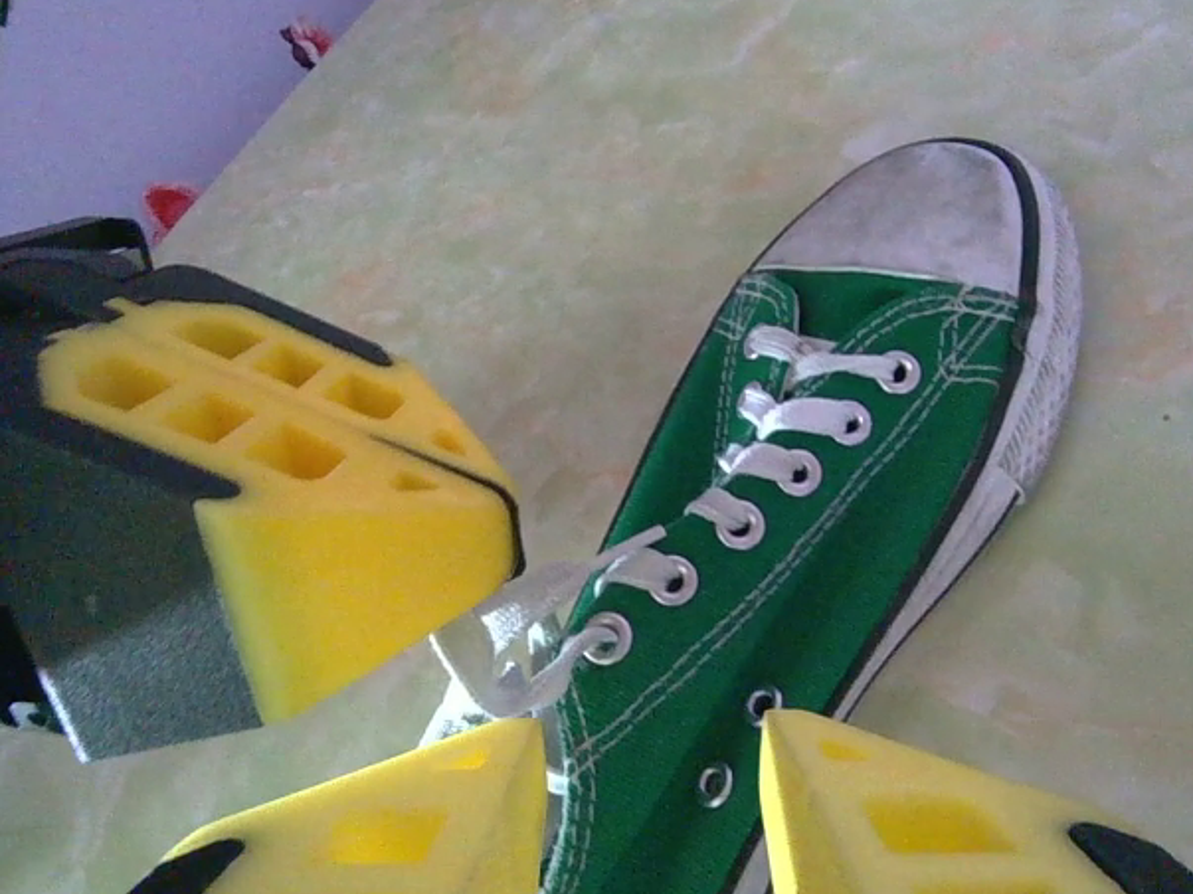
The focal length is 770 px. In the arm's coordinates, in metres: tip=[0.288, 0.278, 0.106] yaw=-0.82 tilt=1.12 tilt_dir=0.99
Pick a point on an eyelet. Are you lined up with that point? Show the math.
Eyelet: at (679, 588)
Where the gripper would land, going straight down: (850, 854)
Error right in the picture ~ -0.012 m
Error up in the picture ~ 0.041 m
Picture right, in the arm's axes = (cos(yaw), sin(yaw)) = (cos(-0.82), sin(-0.82)) = (0.682, -0.731)
Picture up, in the arm's axes = (-sin(yaw), cos(yaw)) = (0.731, 0.682)
Move = error right * picture right + error up * picture up = -0.012 * (0.682, -0.731) + 0.041 * (0.731, 0.682) = (0.022, 0.037) m
Goal = tip + move = (0.288, 0.278) + (0.022, 0.037) = (0.310, 0.315) m
Distance to move = sqrt(0.022**2 + 0.037**2) = 0.043 m
Lined up (within 0.02 m)? 0.043 >= 0.02, so no
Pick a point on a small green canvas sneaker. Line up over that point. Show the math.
Small green canvas sneaker: at (859, 424)
Where the gripper would land, going straight down: (850, 854)
Error right in the picture ~ 0.026 m
Error up in the picture ~ 0.075 m
Picture right, in the arm's axes = (cos(yaw), sin(yaw)) = (cos(-0.82), sin(-0.82)) = (0.682, -0.731)
Picture up, in the arm's axes = (-sin(yaw), cos(yaw)) = (0.731, 0.682)
Move = error right * picture right + error up * picture up = 0.026 * (0.682, -0.731) + 0.075 * (0.731, 0.682) = (0.073, 0.032) m
Goal = tip + move = (0.288, 0.278) + (0.073, 0.032) = (0.361, 0.310) m
Distance to move = sqrt(0.073**2 + 0.032**2) = 0.080 m
Lined up already (within 0.02 m)? 0.080 >= 0.02, so no
